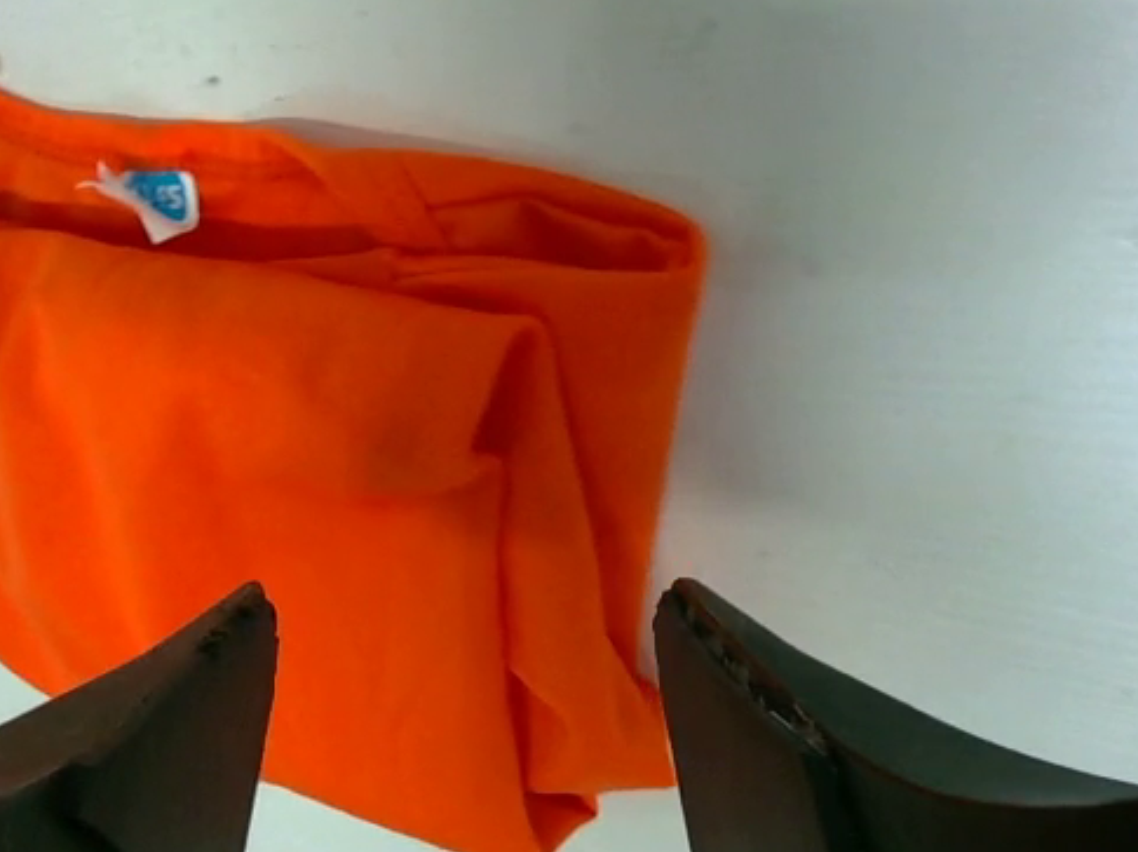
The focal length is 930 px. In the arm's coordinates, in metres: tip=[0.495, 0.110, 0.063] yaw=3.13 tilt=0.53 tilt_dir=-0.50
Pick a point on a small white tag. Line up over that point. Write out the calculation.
Small white tag: at (146, 198)
Spot straight below the gripper: (576, 442)
Error right in the picture ≈ -0.114 m
Error up in the picture ≈ 0.031 m
Picture right, in the arm's axes = (cos(yaw), sin(yaw)) = (cos(3.13), sin(3.13)) = (-1.000, 0.012)
Picture up, in the arm's axes = (-sin(yaw), cos(yaw)) = (-0.012, -1.000)
Move = error right × picture right + error up × picture up = -0.114 × (-1.000, 0.012) + 0.031 × (-0.012, -1.000) = (0.114, -0.032) m
New position = tip + move = (0.495, 0.110) + (0.114, -0.032) = (0.609, 0.078) m
Distance to move = √(0.114² + (-0.032)²) = 0.118 m
Lined up to begin with (within 0.02 m)? 0.118 ≥ 0.02, so no
